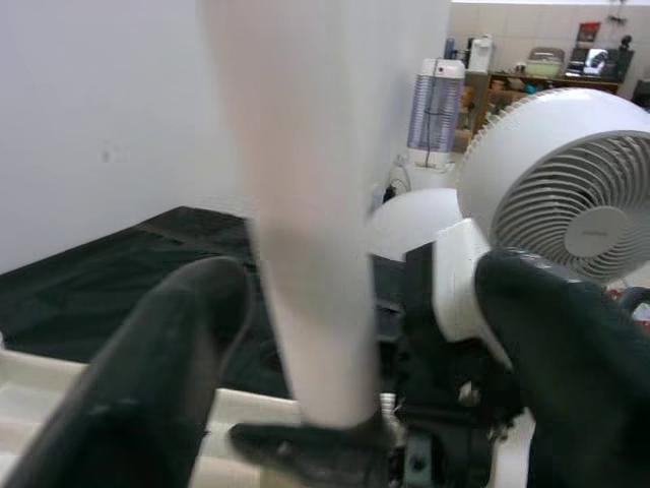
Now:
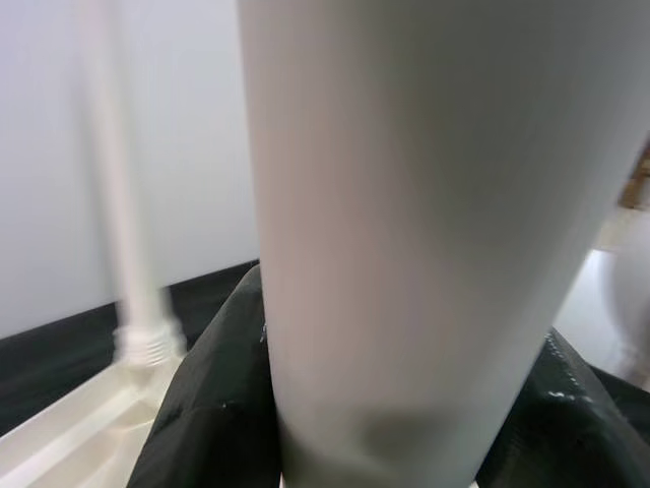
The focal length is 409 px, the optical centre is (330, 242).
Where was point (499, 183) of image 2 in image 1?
out of view
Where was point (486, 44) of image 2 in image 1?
out of view
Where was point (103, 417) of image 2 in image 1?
out of view
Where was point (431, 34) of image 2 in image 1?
out of view
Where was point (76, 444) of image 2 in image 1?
out of view
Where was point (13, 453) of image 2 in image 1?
out of view
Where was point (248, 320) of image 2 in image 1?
on the gripper
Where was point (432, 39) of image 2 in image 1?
out of view
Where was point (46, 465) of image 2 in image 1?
out of view
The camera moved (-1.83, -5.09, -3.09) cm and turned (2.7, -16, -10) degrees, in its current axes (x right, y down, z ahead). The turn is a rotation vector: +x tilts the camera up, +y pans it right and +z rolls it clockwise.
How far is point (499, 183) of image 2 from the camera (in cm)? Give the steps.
In image 1: out of view, so can't triangulate
Depth by eye: about 4.7 cm
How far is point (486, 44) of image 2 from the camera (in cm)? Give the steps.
In image 1: out of view, so can't triangulate
Depth by eye: about 4.1 cm
